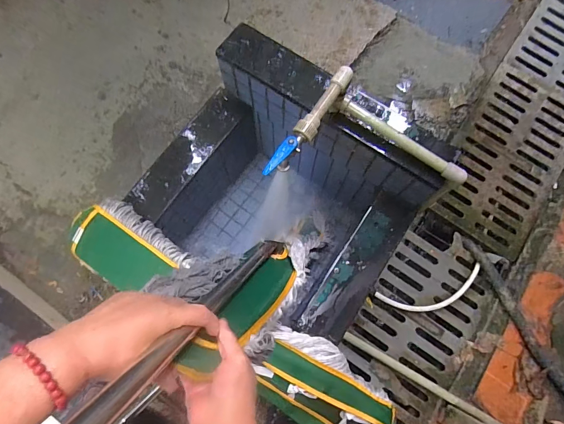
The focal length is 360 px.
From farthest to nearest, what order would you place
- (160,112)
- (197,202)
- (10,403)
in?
(160,112)
(197,202)
(10,403)

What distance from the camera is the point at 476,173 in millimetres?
1288

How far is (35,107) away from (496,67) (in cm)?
171.6

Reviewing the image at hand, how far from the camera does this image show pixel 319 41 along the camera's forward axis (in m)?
1.348

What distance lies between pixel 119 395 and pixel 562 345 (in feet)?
4.626

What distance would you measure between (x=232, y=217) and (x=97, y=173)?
1.578ft

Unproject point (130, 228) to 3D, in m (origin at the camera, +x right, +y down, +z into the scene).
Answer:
(-0.358, 0.039, 0.846)

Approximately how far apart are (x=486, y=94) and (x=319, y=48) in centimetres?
64.7

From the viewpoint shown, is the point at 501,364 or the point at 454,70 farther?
the point at 454,70

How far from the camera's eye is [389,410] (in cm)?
80.7

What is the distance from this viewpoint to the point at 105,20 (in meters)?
1.393

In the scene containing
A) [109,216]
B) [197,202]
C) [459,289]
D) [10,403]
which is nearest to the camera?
[10,403]

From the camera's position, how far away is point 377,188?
36.80 inches

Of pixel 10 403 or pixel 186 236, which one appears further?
pixel 186 236

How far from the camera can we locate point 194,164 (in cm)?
94.9

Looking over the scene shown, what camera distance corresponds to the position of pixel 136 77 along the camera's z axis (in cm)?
131.7

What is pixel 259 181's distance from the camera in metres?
1.220

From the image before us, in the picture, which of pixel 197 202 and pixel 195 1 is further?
pixel 195 1

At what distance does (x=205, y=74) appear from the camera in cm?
131.4

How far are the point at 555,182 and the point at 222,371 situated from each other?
1.414m

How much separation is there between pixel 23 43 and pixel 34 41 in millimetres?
36

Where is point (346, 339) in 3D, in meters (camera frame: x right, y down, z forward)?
(0.206, 0.404, 1.134)

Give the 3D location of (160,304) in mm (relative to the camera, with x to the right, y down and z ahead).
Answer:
(-122, 93, 357)
